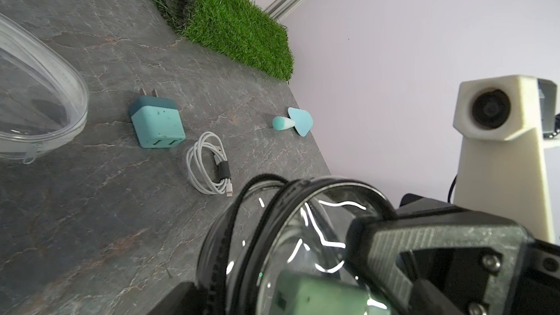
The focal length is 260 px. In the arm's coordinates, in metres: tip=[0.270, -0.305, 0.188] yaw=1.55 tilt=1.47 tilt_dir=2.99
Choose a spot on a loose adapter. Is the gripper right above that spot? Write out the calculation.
Loose adapter: pixel (157, 122)
Going straight down, the gripper lands: below the picture
Gap right in the picture ≈ -0.055 m
Gap up in the picture ≈ 0.179 m
Picture right, in the arm's axes = (cos(yaw), sin(yaw)) = (cos(1.55), sin(1.55)) = (0.021, 1.000)
Picture up, in the arm's axes = (-sin(yaw), cos(yaw)) = (-1.000, 0.021)
Move = gap right * picture right + gap up * picture up = -0.055 * (0.021, 1.000) + 0.179 * (-1.000, 0.021) = (-0.180, -0.051) m
Goal = tip + move = (0.270, -0.305) + (-0.180, -0.051) = (0.090, -0.356) m
Distance to move = sqrt((-0.180)^2 + (-0.051)^2) = 0.187 m
Lined up (within 0.02 m)? 0.187 >= 0.02, so no
